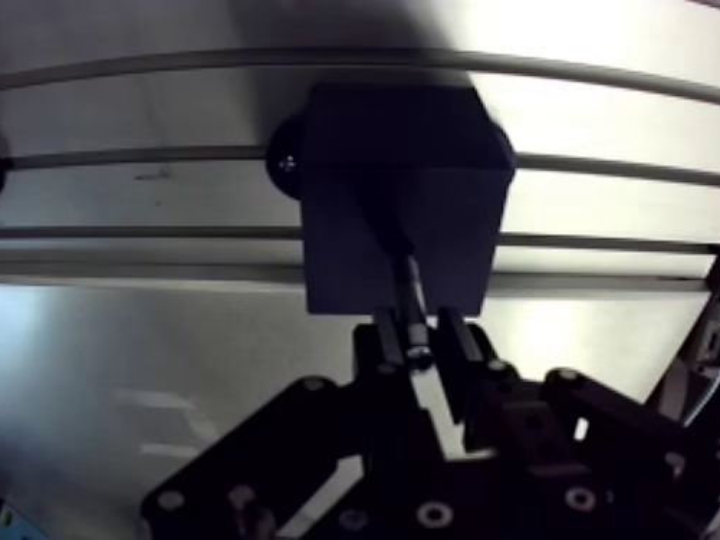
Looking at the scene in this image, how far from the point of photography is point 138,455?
453 mm

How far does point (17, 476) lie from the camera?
51.9 cm

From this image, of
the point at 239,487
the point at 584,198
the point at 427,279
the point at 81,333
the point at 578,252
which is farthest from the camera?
the point at 81,333

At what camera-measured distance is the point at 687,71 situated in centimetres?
22.2

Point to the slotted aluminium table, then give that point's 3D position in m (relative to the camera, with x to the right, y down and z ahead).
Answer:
[74, 359], at (-0.208, 0.066, 0.361)

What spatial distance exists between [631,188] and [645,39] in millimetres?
85

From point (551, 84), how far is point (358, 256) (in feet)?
0.400

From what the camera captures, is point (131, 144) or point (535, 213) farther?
point (535, 213)

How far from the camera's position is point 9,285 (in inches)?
12.14

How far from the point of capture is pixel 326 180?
0.619ft

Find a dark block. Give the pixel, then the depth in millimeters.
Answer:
[395, 194], 194 millimeters

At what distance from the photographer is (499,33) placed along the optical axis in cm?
21.8

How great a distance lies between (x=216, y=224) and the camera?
28.9 cm

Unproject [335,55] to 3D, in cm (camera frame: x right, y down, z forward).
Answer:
(-1.0, -9.5, 23.2)

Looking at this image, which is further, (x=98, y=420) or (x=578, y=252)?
(x=98, y=420)

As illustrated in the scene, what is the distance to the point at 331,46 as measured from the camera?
9.06 inches

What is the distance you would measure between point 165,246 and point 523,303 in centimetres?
21.0

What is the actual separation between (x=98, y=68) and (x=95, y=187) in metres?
0.069

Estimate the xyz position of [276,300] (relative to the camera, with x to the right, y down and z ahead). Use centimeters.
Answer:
(-4.8, 1.8, 31.7)
